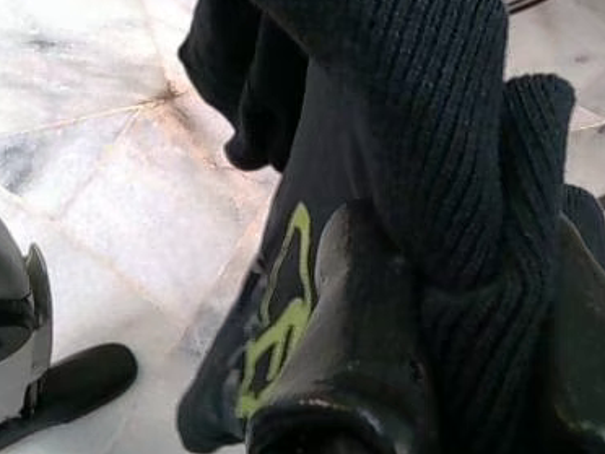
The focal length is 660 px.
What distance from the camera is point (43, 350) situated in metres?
0.545

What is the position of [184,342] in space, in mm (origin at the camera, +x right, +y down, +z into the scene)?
(-141, 139, 820)

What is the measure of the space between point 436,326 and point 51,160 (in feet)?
3.054

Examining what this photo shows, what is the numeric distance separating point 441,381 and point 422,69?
29 millimetres

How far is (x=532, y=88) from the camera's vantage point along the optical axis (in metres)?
0.063

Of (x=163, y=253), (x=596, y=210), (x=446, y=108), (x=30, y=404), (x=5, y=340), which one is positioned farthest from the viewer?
(x=163, y=253)

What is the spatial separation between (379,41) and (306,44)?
1.0cm

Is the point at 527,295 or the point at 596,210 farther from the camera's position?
the point at 596,210

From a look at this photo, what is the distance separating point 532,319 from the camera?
0.195 ft

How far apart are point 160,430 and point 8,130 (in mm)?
465

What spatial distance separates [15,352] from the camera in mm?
476

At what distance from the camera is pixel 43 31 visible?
3.347 feet

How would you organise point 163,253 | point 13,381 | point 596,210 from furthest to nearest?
point 163,253, point 13,381, point 596,210

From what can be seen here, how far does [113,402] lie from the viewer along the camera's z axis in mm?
780

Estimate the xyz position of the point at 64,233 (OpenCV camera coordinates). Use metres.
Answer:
(-0.301, 0.007, 0.870)

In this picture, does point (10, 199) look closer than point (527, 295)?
No

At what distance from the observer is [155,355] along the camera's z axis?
809mm

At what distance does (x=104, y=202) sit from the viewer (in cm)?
89.6

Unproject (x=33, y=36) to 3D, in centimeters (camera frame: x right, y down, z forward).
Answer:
(-40.3, -28.8, 101.4)

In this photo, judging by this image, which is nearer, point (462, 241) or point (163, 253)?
point (462, 241)

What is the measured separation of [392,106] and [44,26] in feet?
3.562

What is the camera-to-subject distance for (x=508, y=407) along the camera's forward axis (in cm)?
5.9

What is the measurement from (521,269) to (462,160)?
0.012 metres
